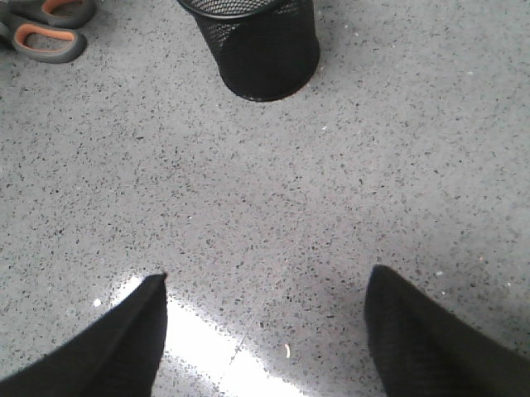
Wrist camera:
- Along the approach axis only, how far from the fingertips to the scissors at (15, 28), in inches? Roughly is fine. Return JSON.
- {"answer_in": 12}
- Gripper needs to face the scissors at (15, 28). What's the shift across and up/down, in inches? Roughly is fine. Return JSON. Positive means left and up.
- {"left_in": 9, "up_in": 3}
